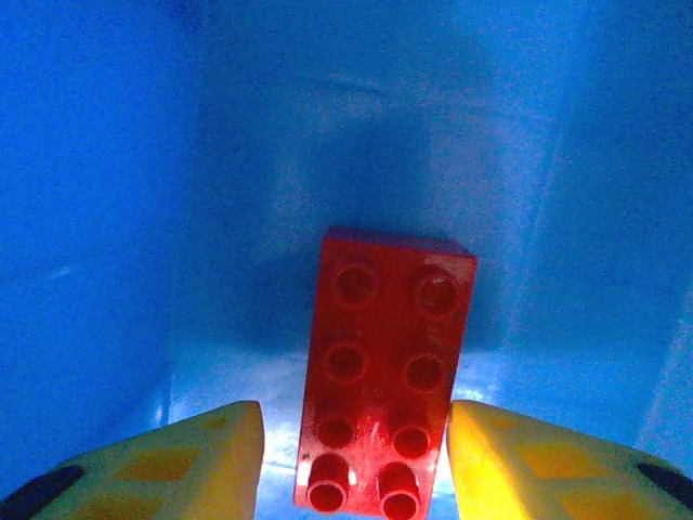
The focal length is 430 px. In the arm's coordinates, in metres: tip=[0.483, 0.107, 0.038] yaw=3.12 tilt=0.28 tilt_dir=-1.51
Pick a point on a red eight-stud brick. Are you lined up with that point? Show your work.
Red eight-stud brick: at (388, 368)
Going straight down, the gripper lands at: (354, 421)
Gap right in the image: about 0.007 m
Gap up in the image: about 0.015 m
Image right, in the arm's axes = (cos(yaw), sin(yaw)) = (cos(3.12), sin(3.12)) = (-1.000, 0.022)
Image up, in the arm's axes = (-sin(yaw), cos(yaw)) = (-0.022, -1.000)
Move = gap right * image right + gap up * image up = 0.007 * (-1.000, 0.022) + 0.015 * (-0.022, -1.000) = (-0.007, -0.015) m
New position = tip + move = (0.483, 0.107) + (-0.007, -0.015) = (0.476, 0.092) m
Distance to move = sqrt((-0.007)^2 + (-0.015)^2) = 0.017 m
Lined up (within 0.02 m)? 0.017 < 0.02, so yes
